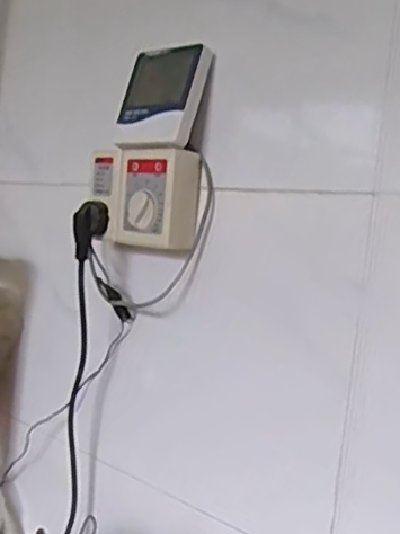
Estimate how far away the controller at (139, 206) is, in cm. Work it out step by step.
Edge pixels: (89, 199), (199, 199)
True size ~ 10.8 cm
Size in pixels = 199 - 89 = 110 px
Focal length ~ 670 px
Distance from the camera = focal length * true size / size in pixels = 670 * 10.8 / 110 = 65.8 cm
